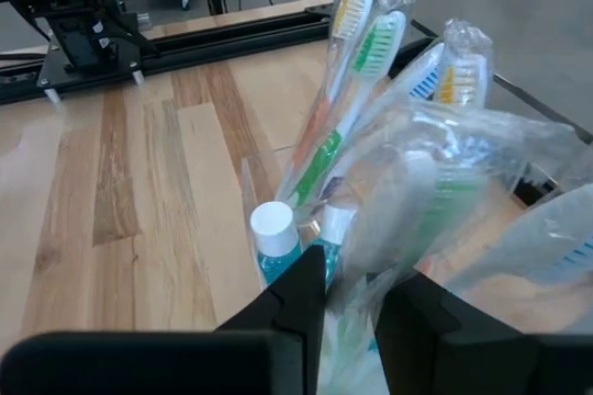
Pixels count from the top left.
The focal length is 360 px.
* **gripper line to the green toothbrush at (373, 59), vertical (wrist cam):** Up by 0.058 m.
* **the green toothbrush at (373, 59) lateral side:** Right.
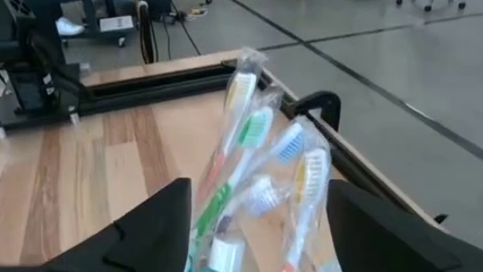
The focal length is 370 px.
* **gripper line to the white cap at (228, 247), vertical (wrist cam):** Down by 0.106 m.
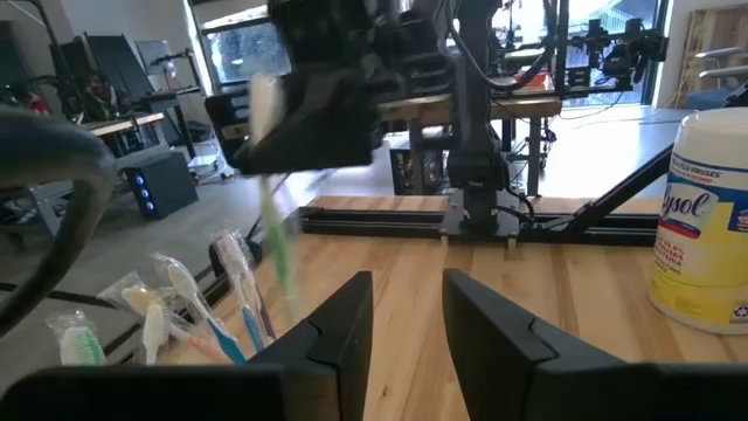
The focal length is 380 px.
* **gripper line to the toothbrush at (82, 352), vertical (wrist cam):** Down by 0.115 m.
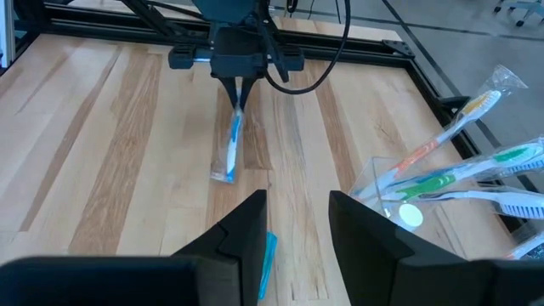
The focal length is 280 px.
* **gripper line to the toothbrush at (480, 104), vertical (wrist cam):** Up by 0.008 m.
